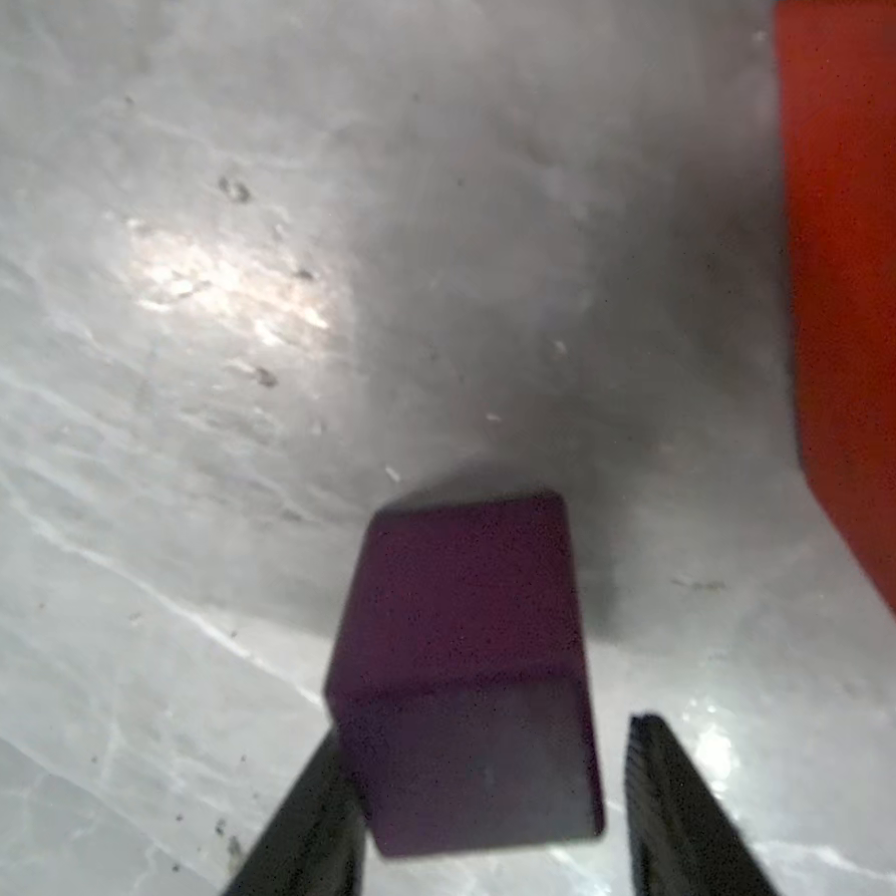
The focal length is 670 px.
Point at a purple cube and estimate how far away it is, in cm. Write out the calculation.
Pixel: (460, 680)
Opposite edges: (325, 694), (585, 663)
Size in the image = √((585 − 325)² + (694 − 663)²) = 262 px
Actual size ≈ 2.9 cm
Distance = focal length × actual size / size in the image = 670 × 2.9 / 262 = 7.4 cm
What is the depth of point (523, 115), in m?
0.08
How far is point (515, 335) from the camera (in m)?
0.09
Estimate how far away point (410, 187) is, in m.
0.08
